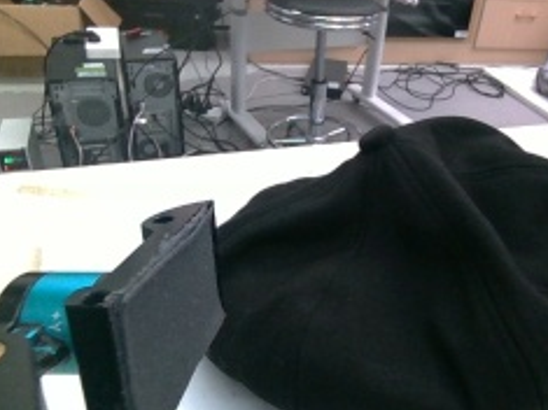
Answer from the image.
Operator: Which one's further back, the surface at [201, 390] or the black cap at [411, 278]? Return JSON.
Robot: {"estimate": "surface at [201, 390]"}
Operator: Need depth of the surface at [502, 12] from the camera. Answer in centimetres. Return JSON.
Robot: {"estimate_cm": 271.8}
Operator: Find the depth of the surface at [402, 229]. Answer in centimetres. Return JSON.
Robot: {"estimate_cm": 22.7}
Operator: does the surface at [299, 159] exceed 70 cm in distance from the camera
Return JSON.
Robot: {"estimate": false}
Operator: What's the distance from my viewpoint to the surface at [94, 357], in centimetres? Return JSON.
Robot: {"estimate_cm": 7.2}
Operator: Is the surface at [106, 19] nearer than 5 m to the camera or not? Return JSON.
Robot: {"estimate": true}
